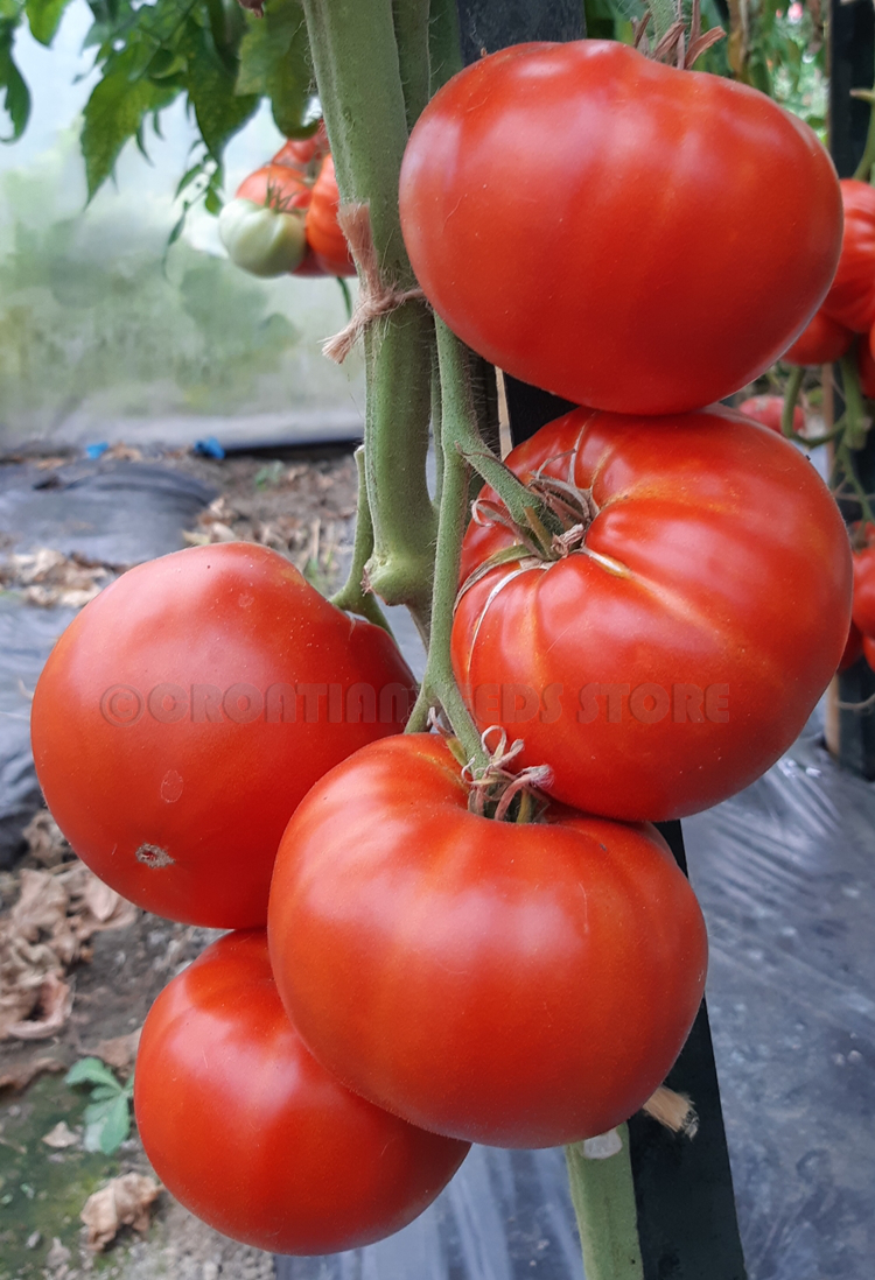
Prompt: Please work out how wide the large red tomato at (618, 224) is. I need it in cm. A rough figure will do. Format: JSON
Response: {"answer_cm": 9}

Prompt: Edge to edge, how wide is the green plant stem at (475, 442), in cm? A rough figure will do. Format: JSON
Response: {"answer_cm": 1}

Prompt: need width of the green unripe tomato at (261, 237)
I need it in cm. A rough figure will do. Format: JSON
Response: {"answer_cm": 5}

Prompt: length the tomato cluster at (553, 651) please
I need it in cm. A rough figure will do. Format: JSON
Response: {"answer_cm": 27}

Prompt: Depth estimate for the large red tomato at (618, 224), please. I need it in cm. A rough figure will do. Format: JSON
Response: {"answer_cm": 30}

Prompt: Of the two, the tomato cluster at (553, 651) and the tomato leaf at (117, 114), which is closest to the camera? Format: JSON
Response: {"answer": "tomato cluster"}

